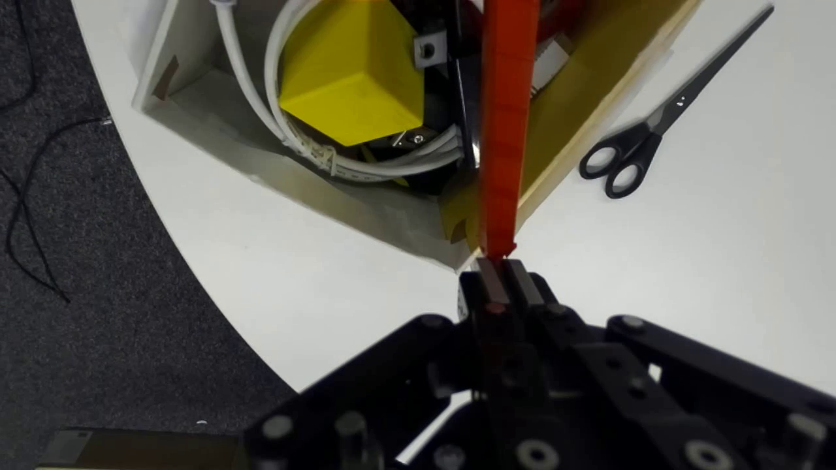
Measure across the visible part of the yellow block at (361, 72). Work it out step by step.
Actual size ≈ 6.6 cm
Edge pixels: (283, 72), (422, 72)
Apparent size = 422 - 283 = 139 px
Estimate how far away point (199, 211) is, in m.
0.329
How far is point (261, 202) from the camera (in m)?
0.328
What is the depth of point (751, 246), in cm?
37.4
